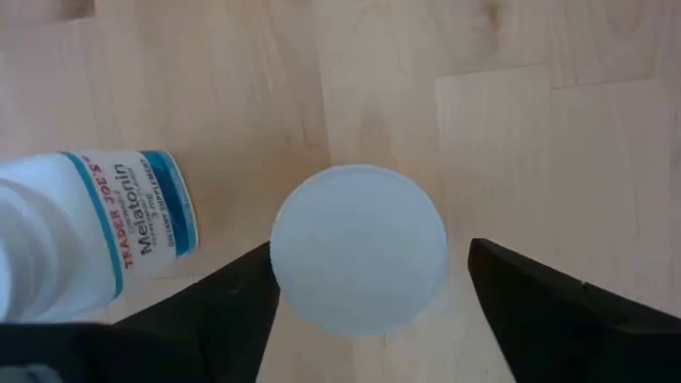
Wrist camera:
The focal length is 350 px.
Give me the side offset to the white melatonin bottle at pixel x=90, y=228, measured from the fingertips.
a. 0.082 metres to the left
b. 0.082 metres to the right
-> a.
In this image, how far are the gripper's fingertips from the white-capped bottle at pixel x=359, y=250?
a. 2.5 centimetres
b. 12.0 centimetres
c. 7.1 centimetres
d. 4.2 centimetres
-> a.
